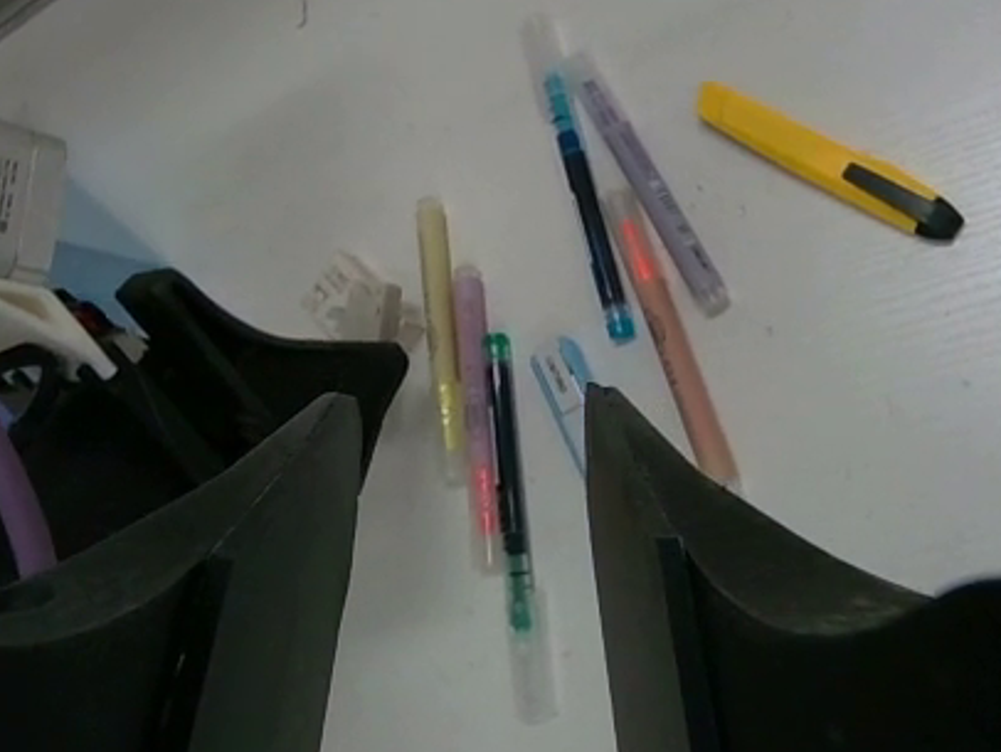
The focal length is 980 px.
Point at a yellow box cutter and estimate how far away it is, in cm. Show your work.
Position in the image: (864, 181)
Edges: (699, 98), (959, 229)
Apparent span = √((959 - 699)² + (229 - 98)²) = 291 px
Physical span ≈ 10.0 cm
Distance = focal length × physical span / apparent span = 980 × 10.0 / 291 = 33.7 cm
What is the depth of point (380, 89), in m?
0.452
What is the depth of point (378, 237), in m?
0.434
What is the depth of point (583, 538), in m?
0.352
